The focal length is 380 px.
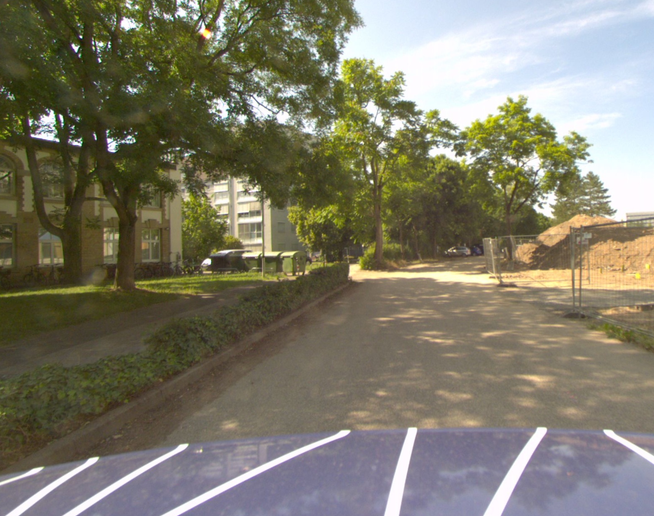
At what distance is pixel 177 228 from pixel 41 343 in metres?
22.0

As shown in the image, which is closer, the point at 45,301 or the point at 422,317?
the point at 422,317

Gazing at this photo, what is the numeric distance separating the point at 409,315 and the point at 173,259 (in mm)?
23153

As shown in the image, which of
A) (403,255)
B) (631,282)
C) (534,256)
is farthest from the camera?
(403,255)

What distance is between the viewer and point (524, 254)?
27.7 meters

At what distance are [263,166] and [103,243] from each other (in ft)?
69.6

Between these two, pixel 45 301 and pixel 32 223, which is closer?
pixel 45 301

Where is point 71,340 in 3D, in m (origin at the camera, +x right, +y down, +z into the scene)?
(-4.44, 1.48, 8.32)

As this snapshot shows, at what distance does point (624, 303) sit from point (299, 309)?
29.9 feet

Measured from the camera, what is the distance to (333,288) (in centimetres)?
1404

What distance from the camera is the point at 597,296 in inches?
443

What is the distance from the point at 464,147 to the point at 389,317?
1786 cm

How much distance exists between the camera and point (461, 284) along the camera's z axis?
16.5 meters

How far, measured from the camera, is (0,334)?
920cm

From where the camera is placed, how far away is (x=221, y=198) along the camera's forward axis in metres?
61.5

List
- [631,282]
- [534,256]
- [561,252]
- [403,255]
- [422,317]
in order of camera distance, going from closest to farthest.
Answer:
[422,317] → [631,282] → [561,252] → [534,256] → [403,255]

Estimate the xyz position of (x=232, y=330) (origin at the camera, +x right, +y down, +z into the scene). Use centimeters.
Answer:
(-135, 112, 649)

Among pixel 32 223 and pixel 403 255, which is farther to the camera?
pixel 403 255

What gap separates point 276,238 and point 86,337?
48.4m

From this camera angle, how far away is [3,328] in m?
9.60

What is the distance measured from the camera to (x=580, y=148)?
2074 cm

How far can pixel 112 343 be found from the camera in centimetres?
775

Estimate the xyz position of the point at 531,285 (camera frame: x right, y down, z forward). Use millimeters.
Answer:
(8484, 1190, 14405)
